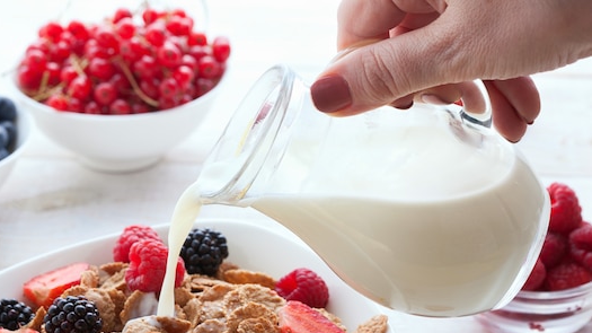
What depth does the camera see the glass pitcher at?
around 47.9 cm
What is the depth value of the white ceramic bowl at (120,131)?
around 73.6 cm
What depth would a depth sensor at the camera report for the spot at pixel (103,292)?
around 56.6 cm
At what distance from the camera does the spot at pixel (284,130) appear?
around 47.7 cm
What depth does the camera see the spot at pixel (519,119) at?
around 56.2 cm
